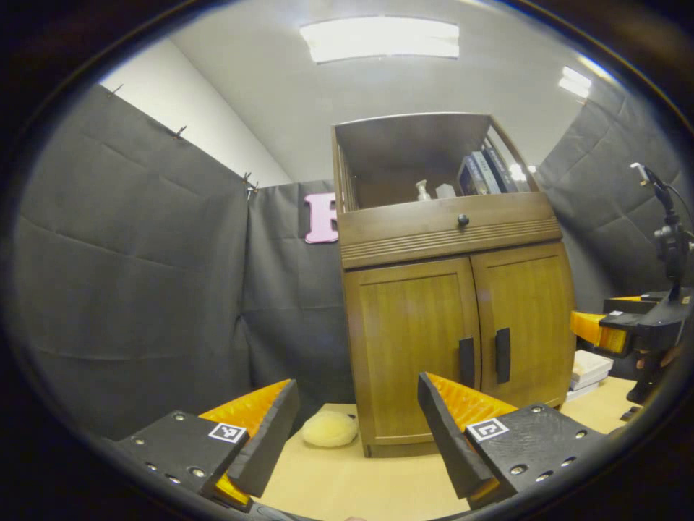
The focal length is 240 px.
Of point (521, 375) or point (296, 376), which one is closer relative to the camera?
point (521, 375)

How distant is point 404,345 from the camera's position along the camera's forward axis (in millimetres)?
410

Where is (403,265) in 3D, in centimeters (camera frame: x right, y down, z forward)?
(10.8, 1.2, 43.3)

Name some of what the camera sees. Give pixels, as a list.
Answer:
- pale fluffy ball (329, 428)

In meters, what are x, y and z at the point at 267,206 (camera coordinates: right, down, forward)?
(-0.406, -0.313, 1.110)

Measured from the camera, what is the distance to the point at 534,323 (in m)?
0.359

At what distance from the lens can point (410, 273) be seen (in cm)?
42.8

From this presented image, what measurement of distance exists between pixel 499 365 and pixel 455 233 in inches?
12.61

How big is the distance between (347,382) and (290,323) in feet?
1.264

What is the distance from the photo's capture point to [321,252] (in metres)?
1.000

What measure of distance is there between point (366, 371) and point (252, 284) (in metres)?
0.782

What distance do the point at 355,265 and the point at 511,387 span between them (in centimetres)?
47.0

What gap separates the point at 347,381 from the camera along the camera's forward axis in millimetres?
862

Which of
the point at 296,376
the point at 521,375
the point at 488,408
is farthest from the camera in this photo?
the point at 296,376

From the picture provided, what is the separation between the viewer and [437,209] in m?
0.431

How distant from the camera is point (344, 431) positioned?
46.9 cm

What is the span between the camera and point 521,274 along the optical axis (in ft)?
1.299

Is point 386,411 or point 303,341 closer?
point 386,411
